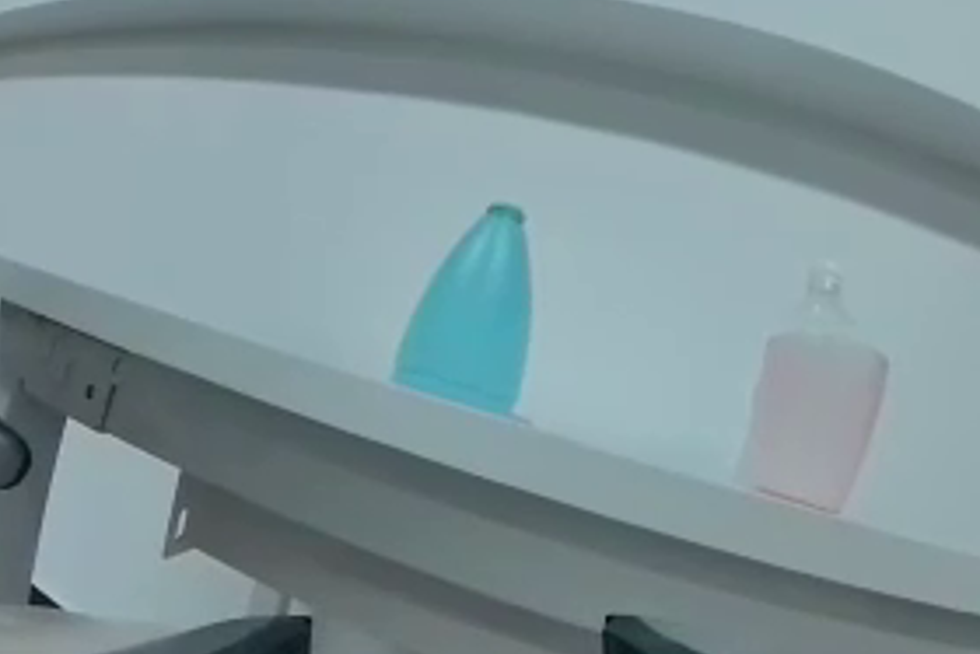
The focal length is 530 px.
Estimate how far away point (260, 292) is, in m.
0.960
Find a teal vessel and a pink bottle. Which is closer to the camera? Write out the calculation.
Teal vessel: pixel (470, 313), depth ≈ 31.6 cm
Pink bottle: pixel (817, 393), depth ≈ 27.4 cm
Depths: 27.4 < 31.6
Answer: pink bottle
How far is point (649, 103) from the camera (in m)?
0.879
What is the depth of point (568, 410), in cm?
81.4
